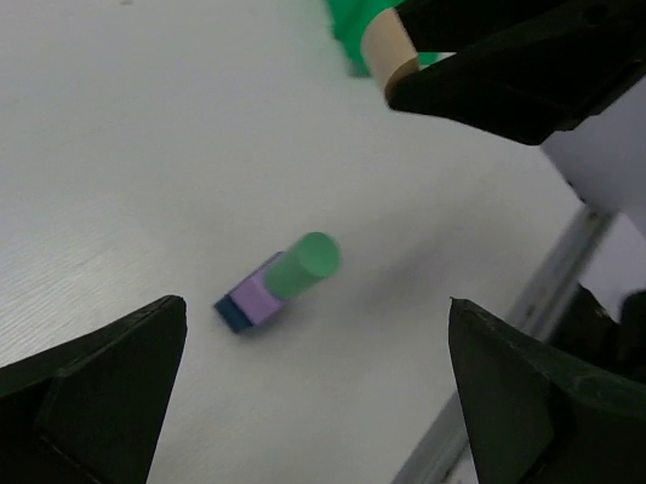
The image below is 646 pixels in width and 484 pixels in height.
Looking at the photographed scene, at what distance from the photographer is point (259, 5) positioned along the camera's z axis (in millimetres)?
515

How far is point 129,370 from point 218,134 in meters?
0.355

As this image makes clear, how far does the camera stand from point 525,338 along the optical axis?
0.346ft

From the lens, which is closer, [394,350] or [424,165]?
[394,350]

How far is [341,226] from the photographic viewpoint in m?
0.463

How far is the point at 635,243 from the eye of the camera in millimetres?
690

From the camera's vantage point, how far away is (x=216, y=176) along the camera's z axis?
42.2 centimetres

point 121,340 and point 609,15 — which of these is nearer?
point 121,340

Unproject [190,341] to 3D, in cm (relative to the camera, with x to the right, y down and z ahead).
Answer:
(-10.1, 7.6, 36.3)

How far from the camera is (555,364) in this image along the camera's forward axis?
0.089 m

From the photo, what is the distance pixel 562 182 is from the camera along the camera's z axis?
2.183 ft

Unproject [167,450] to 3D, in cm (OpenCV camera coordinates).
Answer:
(-10.9, 14.7, 33.0)

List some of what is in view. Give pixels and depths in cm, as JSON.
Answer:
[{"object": "lilac block", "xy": [256, 301], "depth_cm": 33.5}, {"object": "mint green cylinder", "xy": [306, 263], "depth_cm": 28.5}, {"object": "beige block", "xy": [389, 51], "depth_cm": 19.8}]

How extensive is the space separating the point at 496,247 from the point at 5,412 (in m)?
0.547

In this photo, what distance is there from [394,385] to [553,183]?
1.309ft

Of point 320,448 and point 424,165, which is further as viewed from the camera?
point 424,165

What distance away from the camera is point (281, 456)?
1.192 feet

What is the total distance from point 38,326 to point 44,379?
282 millimetres
